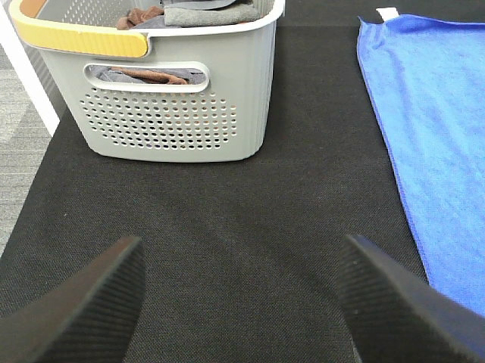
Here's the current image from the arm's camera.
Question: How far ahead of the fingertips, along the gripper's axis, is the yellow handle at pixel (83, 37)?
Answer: 24.6cm

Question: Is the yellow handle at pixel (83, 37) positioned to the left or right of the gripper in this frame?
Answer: left

